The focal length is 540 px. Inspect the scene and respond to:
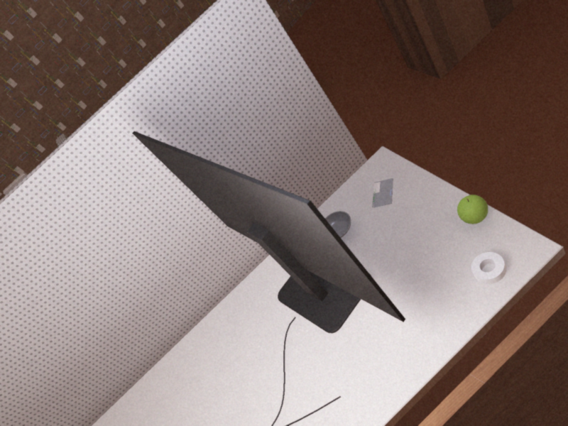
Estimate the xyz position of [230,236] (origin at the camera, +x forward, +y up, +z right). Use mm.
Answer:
(1668, -74, -167)

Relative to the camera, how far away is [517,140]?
2457mm

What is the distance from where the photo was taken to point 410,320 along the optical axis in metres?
1.136

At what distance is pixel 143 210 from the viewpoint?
1484 millimetres

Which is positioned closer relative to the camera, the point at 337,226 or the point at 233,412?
the point at 233,412

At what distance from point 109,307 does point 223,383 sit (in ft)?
1.554

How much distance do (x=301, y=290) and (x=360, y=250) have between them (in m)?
0.176

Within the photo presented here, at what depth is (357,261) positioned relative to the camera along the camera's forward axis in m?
0.873

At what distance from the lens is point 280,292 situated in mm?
1362

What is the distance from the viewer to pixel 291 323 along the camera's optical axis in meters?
1.296

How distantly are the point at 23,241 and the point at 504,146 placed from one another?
80.73 inches

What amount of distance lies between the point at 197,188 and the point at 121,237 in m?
0.361

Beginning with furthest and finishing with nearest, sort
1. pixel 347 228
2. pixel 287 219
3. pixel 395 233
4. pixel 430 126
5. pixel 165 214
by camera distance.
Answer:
pixel 430 126 → pixel 165 214 → pixel 347 228 → pixel 395 233 → pixel 287 219

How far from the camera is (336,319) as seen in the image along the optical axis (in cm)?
122.6

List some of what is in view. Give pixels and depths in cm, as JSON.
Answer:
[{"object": "monitor", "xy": [282, 238], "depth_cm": 108.9}, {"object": "card", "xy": [383, 192], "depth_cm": 139.5}]

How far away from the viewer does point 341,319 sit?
3.994ft

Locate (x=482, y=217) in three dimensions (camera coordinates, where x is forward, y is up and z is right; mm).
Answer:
(1161, -10, 429)
